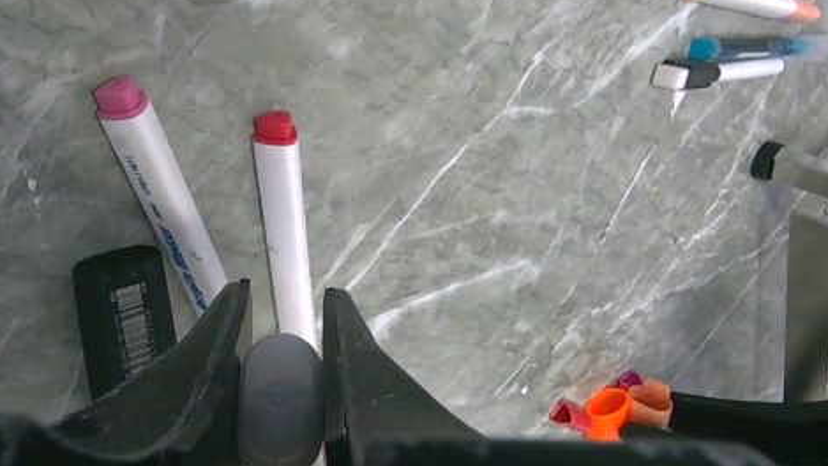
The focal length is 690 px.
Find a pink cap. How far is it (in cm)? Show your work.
Pixel: (120, 99)
Edges: (98, 104), (145, 92)
Span in the image = √((145 − 98)² + (104 − 92)²) = 49 px
Real span ≈ 1.1 cm
Distance from the camera = focal length × real span / span in the image = 690 × 1.1 / 49 = 15.5 cm
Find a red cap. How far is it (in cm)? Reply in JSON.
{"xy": [274, 127], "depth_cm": 19.6}
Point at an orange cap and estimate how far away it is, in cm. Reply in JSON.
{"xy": [608, 410], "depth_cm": 39.3}
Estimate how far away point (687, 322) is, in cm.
43.1
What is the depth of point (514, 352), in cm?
32.6
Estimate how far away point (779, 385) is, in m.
0.59
